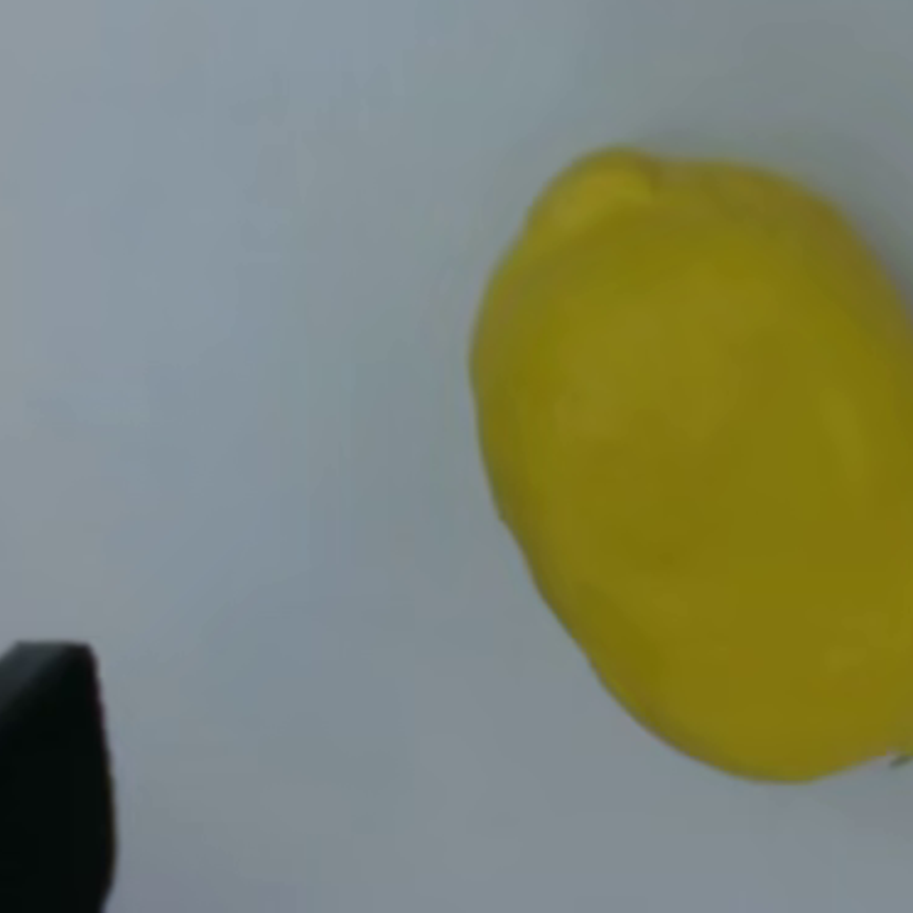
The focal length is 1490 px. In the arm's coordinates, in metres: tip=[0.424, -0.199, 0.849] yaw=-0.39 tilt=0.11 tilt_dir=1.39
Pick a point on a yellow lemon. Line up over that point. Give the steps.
Yellow lemon: pixel (744, 472)
Where the gripper would land: (592, 430)
Gap right in the image ~ 0.018 m
Gap up in the image ~ -0.005 m
Image right, in the arm's axes = (cos(yaw), sin(yaw)) = (cos(-0.39), sin(-0.39)) = (0.925, -0.380)
Image up, in the arm's axes = (-sin(yaw), cos(yaw)) = (0.380, 0.925)
Move = gap right * image right + gap up * image up = 0.018 * (0.925, -0.380) + (-0.005) * (0.380, 0.925) = (0.015, -0.011) m
New position = tip + move = (0.424, -0.199) + (0.015, -0.011) = (0.439, -0.210) m
Distance to move = sqrt(0.015**2 + (-0.011)**2) = 0.019 m
Lined up to begin with (within 0.02 m)? 0.019 < 0.02, so yes
